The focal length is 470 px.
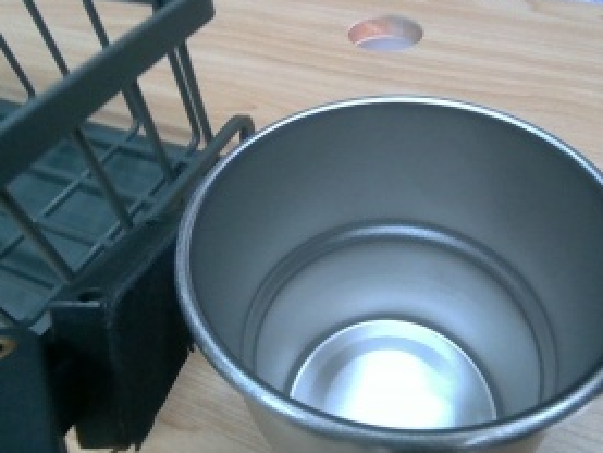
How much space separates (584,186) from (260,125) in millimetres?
190

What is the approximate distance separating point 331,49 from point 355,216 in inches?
8.22

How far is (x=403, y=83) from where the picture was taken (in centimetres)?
26.3

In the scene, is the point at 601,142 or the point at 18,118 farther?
the point at 601,142

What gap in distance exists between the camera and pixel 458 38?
11.46 inches

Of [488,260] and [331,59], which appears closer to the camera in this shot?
[488,260]

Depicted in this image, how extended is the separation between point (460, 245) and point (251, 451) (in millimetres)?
89

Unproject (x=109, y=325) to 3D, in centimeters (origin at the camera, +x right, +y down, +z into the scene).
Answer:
(-2.4, 1.3, 6.3)

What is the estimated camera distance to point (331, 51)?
0.967ft

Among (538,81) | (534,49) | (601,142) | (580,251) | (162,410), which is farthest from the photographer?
(534,49)

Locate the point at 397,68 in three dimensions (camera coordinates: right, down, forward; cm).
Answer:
(5.7, -9.4, 27.5)

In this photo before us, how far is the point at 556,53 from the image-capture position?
26.9 centimetres

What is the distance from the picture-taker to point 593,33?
280mm

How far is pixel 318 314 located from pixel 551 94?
198mm

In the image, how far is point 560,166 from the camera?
3.41 inches

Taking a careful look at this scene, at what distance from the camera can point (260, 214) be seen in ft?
0.339

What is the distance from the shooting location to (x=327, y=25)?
0.319 m

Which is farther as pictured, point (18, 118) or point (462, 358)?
point (462, 358)

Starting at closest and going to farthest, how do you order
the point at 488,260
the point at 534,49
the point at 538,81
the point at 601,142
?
1. the point at 488,260
2. the point at 601,142
3. the point at 538,81
4. the point at 534,49

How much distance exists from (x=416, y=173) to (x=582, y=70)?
0.212 metres

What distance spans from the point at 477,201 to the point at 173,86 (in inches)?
8.95

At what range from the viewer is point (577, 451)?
13.3 centimetres

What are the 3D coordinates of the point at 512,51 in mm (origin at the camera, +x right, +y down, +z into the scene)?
(129, -107, 275)
